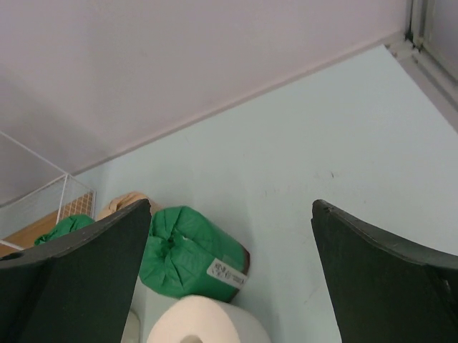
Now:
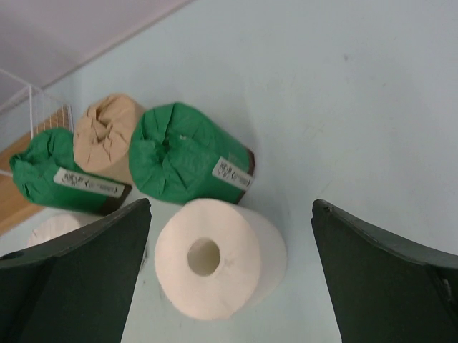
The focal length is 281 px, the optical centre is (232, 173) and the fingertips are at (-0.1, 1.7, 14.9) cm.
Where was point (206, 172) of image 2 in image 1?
[201, 271]
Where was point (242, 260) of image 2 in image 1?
out of view
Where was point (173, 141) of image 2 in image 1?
[177, 239]
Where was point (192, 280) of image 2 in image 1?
out of view
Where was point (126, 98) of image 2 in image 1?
[143, 196]
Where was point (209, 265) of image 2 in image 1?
out of view
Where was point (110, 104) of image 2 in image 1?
[129, 200]
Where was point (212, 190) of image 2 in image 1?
[205, 288]
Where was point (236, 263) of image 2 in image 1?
out of view
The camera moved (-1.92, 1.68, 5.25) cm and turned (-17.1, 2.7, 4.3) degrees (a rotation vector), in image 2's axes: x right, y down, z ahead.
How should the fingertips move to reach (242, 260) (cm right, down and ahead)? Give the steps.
Same point in image 1: out of view, so can't triangulate
Estimated depth ≈ 23.9 cm
Right of the camera = (x - centre x) * depth / focal length = (242 - 232) * 23.9 / 281 = 0.9 cm
Down from the camera = (y - centre y) * depth / focal length = (260 - 173) * 23.9 / 281 = 7.4 cm
Offset = (right, down, depth) - fingertips = (0.9, 7.4, 23.9) - (-0.1, 1.7, 14.9) = (1.0, 5.7, 9.0) cm
Is that point where the fingertips would close? no
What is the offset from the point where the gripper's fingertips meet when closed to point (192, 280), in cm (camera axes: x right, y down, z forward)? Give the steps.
Same point in image 1: out of view, so can't triangulate
Estimated depth ≈ 25.3 cm
Right of the camera = (x - centre x) * depth / focal length = (192 - 232) * 25.3 / 281 = -3.6 cm
Down from the camera = (y - centre y) * depth / focal length = (280 - 173) * 25.3 / 281 = 9.6 cm
Offset = (right, down, depth) - fingertips = (-3.6, 9.6, 25.3) - (-0.1, 1.7, 14.9) = (-3.5, 7.9, 10.4) cm
Is that point where the fingertips would close? no
